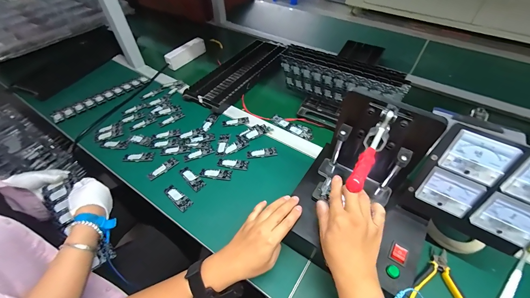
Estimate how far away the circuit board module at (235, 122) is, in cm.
65.0
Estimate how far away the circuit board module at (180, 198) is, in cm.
50.4
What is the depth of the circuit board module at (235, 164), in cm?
55.7
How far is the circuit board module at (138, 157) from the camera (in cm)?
57.4
